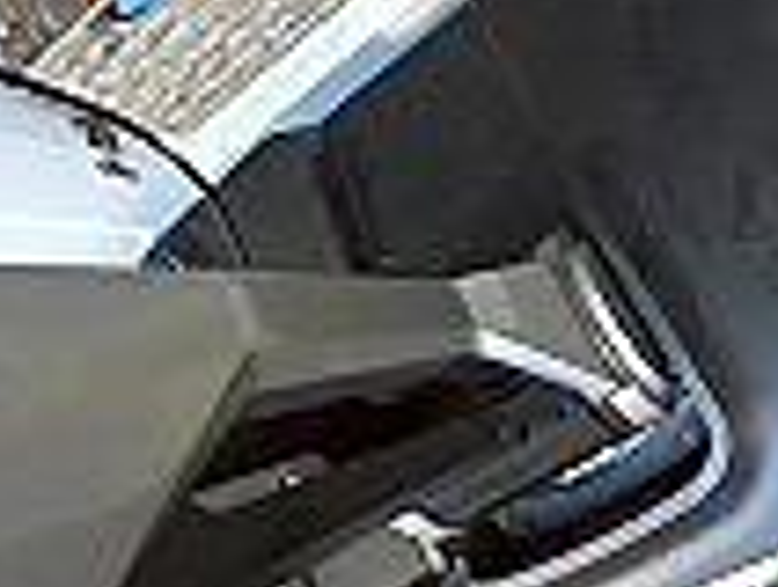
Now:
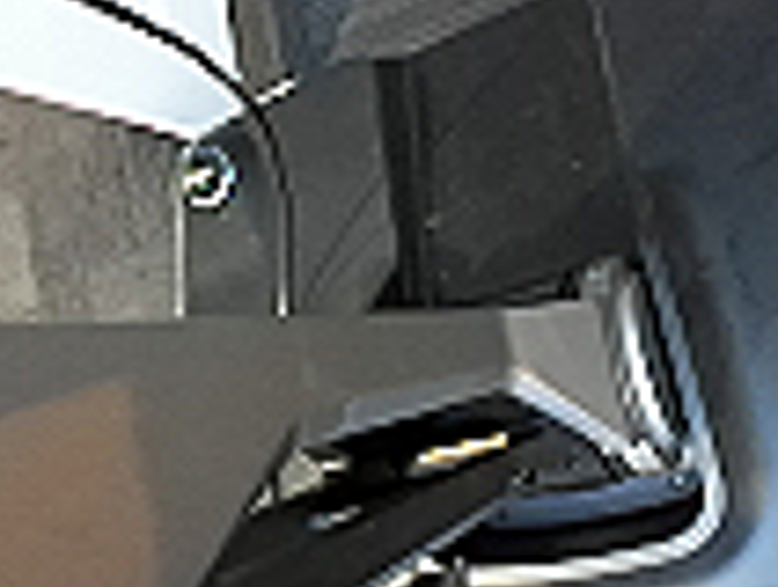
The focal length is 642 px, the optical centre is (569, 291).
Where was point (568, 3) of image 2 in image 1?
[463, 30]
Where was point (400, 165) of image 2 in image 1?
[342, 219]
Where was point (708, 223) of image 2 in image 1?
[639, 181]
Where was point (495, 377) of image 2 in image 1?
[459, 341]
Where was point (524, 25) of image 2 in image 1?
[427, 61]
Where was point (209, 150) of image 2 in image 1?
[158, 258]
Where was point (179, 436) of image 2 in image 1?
[123, 356]
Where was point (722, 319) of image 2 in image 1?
[678, 263]
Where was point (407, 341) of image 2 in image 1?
[351, 296]
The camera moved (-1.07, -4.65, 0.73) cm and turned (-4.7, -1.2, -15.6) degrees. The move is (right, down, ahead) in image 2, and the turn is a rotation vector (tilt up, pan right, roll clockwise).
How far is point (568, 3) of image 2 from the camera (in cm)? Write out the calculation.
Match in image 1: (463, 30)
Lens distortion: small
With the camera's turn undone = (463, 30) rotated by (4.7, 1.2, 15.6) degrees = (557, -51)
Parallax in y = -51 - 3 = -54 px
Pixels from centre = -51 - 291 = -342 px
Depth = (focal length * move down - pixels from centre * move ahead) / parallax = (642 * (-4.65) - (-342) * 0.73) / (-54) = (-2985.3 - (-249.66)) / (-54) = -2735.64 / (-54) = 50.7 cm
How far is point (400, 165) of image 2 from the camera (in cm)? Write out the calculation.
Match in image 1: (342, 219)
Lens distortion: small
With the camera's turn undone = (342, 219) rotated by (4.7, 1.2, 15.6) degrees = (388, 109)
Parallax in y = 109 - 165 = -56 px
Pixels from centre = 109 - 291 = -182 px
Depth = (focal length * move down - pixels from centre * move ahead) / parallax = (642 * (-4.65) - (-182) * 0.73) / (-56) = (-2985.3 - (-132.86)) / (-56) = -2852.44 / (-56) = 50.9 cm
